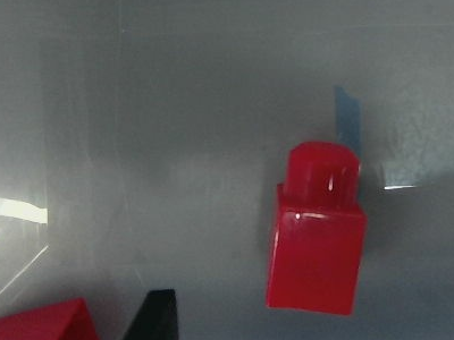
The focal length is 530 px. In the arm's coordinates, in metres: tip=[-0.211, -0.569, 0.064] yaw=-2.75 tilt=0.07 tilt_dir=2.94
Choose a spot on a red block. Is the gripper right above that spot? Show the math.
Red block: pixel (319, 232)
Going straight down, the gripper lands at: (329, 261)
Error right in the image ≈ -0.003 m
Error up in the image ≈ 0.010 m
Image right, in the arm's axes = (cos(yaw), sin(yaw)) = (cos(-2.75), sin(-2.75)) = (-0.924, -0.382)
Image up, in the arm's axes = (-sin(yaw), cos(yaw)) = (0.382, -0.924)
Move = error right × image right + error up × image up = -0.003 × (-0.924, -0.382) + 0.010 × (0.382, -0.924) = (0.007, -0.008) m
Target = tip + move = (-0.211, -0.569) + (0.007, -0.008) = (-0.204, -0.577) m
Length of the move = √(0.007² + (-0.008)²) = 0.011 m
Lined up (within 0.02 m)? 0.011 < 0.02, so yes
